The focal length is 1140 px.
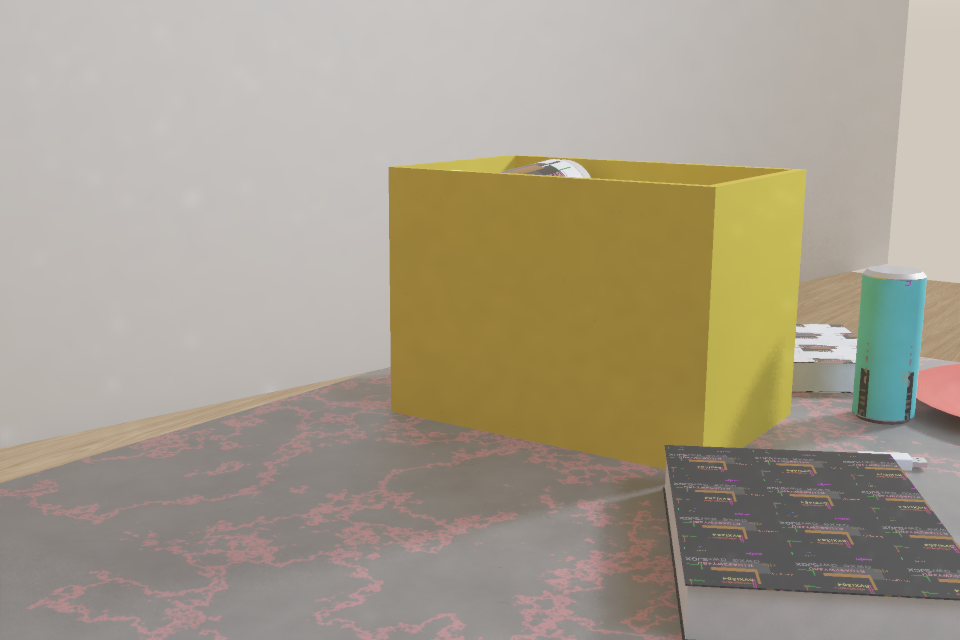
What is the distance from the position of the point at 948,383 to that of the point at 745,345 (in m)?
0.303

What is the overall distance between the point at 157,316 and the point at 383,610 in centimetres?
254.4

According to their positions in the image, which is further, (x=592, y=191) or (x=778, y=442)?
(x=778, y=442)

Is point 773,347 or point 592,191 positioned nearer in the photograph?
point 592,191

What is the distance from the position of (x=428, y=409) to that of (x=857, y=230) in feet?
15.951

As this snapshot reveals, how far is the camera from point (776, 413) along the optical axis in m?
0.993

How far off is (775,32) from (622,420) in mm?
4219

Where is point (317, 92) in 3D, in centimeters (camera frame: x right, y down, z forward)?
(-46.9, -65.7, 327.8)

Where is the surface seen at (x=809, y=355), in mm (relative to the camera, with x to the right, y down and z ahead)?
(324, 35, 1117)

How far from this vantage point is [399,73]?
3.466 m

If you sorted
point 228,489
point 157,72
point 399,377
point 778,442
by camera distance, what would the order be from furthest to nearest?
point 157,72 > point 399,377 > point 778,442 > point 228,489

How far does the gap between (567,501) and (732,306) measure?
202 mm

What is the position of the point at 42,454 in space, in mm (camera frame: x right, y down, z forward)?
(-1070, 329, 2777)

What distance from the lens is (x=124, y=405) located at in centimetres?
302.6

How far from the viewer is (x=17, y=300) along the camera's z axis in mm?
2789

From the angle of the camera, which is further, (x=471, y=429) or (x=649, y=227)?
(x=471, y=429)

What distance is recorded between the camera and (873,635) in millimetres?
599

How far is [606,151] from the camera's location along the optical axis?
415.8cm

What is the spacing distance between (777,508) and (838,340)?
0.516 m

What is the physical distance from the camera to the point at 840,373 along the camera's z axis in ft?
3.590

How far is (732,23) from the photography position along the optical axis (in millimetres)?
4545

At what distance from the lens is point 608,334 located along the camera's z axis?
887mm

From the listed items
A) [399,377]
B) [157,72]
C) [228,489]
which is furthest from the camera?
[157,72]
